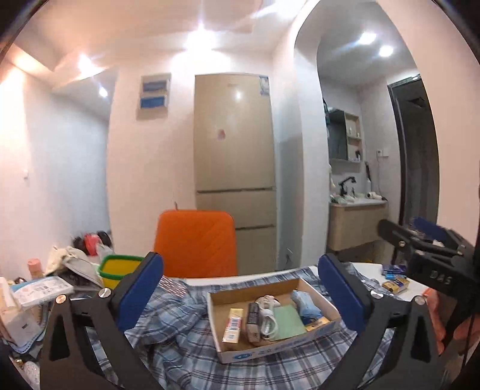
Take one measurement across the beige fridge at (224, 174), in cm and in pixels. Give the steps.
True size ~ 49.6 cm
Edges: (195, 176), (274, 172)
Size in the image = sqrt((274 - 195)**2 + (176 - 172)**2) = 79 px
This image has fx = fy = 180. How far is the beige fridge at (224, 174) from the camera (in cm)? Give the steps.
Depth = focal length * true size / size in the image = 180 * 49.6 / 79 = 113.0 cm
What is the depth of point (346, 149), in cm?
171.4
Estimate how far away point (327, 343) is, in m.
0.229
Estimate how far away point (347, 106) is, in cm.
175.5
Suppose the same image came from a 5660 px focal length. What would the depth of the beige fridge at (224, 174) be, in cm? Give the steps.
Depth = focal length * true size / size in the image = 5660 * 49.6 / 79 = 3553.6 cm
